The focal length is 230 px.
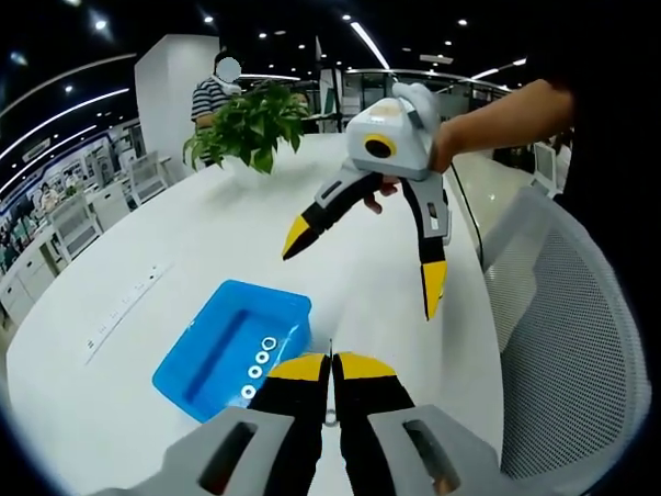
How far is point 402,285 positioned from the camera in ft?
1.060

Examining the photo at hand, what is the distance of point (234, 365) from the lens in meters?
0.227

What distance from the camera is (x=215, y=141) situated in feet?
1.837

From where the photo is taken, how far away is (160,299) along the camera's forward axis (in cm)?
31.8

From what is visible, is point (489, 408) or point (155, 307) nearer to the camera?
point (489, 408)

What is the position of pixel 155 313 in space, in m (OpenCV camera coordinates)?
(-0.289, 0.107, 0.291)

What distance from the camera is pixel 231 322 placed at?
27.7 centimetres

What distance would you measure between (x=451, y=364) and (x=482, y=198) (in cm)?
294.8

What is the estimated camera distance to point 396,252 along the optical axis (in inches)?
15.28

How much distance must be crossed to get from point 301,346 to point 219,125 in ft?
2.053

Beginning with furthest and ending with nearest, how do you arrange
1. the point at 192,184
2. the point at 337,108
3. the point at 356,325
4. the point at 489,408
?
the point at 337,108 → the point at 192,184 → the point at 356,325 → the point at 489,408

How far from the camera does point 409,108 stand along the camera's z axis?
0.163m

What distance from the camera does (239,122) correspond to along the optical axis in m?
0.534

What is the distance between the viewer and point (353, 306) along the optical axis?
29.9 centimetres

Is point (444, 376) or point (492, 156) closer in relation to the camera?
point (444, 376)

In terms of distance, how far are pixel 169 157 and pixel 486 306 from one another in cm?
308.9

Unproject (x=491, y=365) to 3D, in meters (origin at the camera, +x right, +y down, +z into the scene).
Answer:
(0.189, 0.138, 0.197)

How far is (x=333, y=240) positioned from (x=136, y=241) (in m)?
0.571

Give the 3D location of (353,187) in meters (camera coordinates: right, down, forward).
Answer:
(0.024, -0.063, 0.233)

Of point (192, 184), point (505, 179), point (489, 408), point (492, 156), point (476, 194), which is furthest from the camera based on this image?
point (492, 156)

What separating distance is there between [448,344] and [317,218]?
0.700 ft

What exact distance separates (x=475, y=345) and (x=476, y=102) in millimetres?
6376

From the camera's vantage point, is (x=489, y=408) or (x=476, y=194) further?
(x=476, y=194)
